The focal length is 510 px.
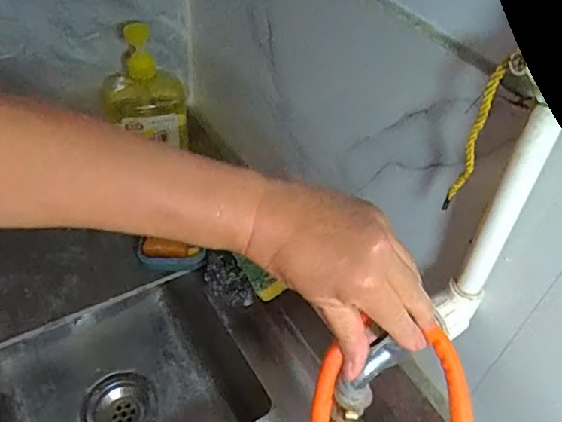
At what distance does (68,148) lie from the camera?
27.2cm

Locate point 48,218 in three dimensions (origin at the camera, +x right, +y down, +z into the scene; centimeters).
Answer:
(-13.1, 0.4, 28.7)

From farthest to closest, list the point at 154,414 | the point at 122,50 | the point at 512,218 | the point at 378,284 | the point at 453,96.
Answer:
1. the point at 154,414
2. the point at 122,50
3. the point at 453,96
4. the point at 512,218
5. the point at 378,284

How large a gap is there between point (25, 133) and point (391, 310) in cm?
23.5

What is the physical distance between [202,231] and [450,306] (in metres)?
0.217

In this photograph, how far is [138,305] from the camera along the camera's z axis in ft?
2.976

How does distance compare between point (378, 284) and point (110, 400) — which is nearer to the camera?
point (378, 284)

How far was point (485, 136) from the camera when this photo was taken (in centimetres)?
36.4

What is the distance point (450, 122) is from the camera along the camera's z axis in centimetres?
39.5

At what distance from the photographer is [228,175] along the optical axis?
0.316 meters

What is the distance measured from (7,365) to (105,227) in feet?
2.048

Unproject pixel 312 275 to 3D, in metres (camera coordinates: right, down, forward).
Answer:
(0.019, 0.039, 0.313)

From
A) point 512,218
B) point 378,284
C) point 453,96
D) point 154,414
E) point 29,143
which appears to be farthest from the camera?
point 154,414

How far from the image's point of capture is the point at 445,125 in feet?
1.309

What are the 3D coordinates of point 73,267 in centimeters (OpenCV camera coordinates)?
(-29.1, 7.9, 71.5)

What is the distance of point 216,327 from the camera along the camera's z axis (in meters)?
0.831

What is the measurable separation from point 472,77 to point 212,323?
0.597m

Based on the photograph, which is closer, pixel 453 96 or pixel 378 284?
pixel 378 284

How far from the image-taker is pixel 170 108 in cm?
71.8

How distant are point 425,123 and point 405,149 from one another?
3.8 centimetres

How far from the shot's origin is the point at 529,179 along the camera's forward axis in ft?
1.058

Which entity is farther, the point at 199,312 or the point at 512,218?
the point at 199,312

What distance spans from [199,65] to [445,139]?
1.755ft
